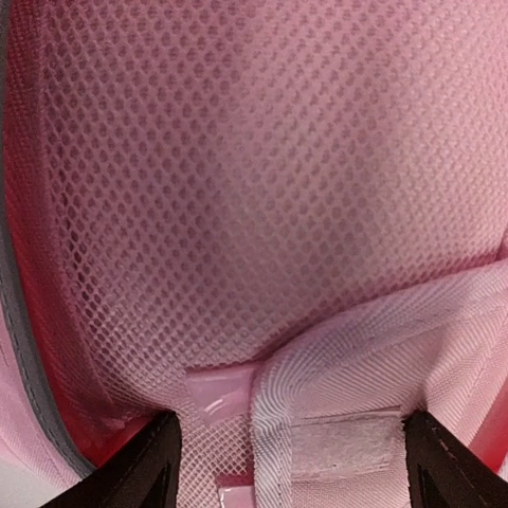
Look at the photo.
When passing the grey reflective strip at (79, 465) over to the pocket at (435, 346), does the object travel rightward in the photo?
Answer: yes
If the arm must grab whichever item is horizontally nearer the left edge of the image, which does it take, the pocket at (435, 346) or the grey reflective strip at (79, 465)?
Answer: the grey reflective strip
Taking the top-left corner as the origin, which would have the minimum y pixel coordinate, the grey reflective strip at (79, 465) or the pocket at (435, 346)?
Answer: the pocket
